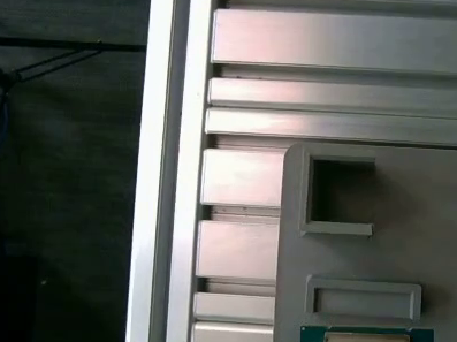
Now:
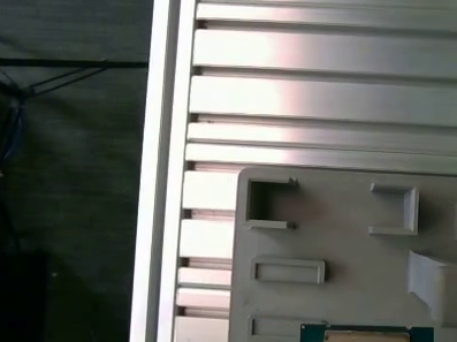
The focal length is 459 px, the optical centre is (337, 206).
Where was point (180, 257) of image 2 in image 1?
[196, 276]
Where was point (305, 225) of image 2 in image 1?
[385, 230]
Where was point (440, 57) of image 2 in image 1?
out of view
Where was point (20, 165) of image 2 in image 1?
[6, 160]
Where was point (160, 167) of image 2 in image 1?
[167, 143]
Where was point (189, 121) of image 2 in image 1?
[210, 77]
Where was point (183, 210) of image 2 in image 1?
[201, 206]
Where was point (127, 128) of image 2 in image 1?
[125, 119]
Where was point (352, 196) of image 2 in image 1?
out of view
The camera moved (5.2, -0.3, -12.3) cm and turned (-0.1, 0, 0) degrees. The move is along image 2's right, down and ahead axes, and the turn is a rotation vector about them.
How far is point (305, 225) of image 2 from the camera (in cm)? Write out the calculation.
Same point in image 1: (385, 230)
Lens distortion: small
Corrected for the turn = (385, 230) rotated by (0.1, 0, 0) degrees = (385, 229)
Parallax in x = 385 - 305 = 80 px
Pixels from centre = 385 - 337 = 48 px
Depth = (focal length · move right - pixels from centre · move ahead) / parallax = (459 · 5.2 - 48 · (-12.3)) / 80 = (2386.8 - (-590.4)) / 80 = 2977.2 / 80 = 37.2 cm
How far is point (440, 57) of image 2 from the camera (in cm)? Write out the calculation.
Same point in image 1: out of view, so can't triangulate
Estimated depth ≈ 37.7 cm
